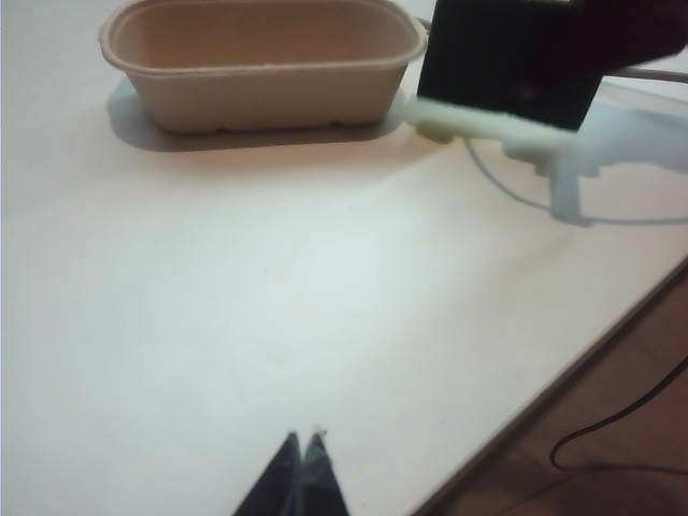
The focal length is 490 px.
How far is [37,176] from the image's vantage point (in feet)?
0.870

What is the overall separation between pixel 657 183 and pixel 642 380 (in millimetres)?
146

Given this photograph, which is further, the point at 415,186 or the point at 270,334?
the point at 415,186

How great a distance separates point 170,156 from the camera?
0.284 metres

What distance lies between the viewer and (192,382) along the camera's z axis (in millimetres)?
189

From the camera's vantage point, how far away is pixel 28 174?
26.6 centimetres

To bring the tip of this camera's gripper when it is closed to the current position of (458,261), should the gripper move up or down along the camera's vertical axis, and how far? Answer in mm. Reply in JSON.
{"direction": "up", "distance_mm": 37}

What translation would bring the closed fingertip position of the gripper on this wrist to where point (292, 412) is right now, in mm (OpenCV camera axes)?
(-13, 20, 88)

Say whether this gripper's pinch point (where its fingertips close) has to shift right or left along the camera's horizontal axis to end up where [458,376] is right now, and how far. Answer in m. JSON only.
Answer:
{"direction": "right", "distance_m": 0.052}

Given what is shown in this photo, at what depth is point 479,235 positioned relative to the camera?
0.254 metres

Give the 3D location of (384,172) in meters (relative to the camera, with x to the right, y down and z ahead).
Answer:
(0.018, -0.051, 0.286)

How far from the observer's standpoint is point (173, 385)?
0.188 meters

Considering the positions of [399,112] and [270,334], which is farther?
[399,112]

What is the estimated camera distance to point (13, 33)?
376 mm

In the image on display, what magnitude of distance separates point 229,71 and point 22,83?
17.6 centimetres

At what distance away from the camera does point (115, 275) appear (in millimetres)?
222

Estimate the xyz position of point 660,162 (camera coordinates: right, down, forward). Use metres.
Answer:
(0.193, -0.061, 0.309)

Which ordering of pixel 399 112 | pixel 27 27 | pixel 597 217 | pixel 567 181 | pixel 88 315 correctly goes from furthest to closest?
pixel 27 27, pixel 399 112, pixel 567 181, pixel 597 217, pixel 88 315

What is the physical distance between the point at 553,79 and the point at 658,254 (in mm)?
108

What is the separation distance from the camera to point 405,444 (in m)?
0.177

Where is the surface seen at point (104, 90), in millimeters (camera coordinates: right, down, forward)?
(-166, -112, 327)

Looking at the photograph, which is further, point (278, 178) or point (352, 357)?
point (278, 178)

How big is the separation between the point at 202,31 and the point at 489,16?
0.612 feet

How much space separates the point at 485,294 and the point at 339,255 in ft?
0.236

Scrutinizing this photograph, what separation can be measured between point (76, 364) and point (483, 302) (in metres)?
0.172

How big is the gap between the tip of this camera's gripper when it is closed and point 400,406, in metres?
0.098

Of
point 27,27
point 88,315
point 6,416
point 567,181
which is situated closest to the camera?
point 6,416
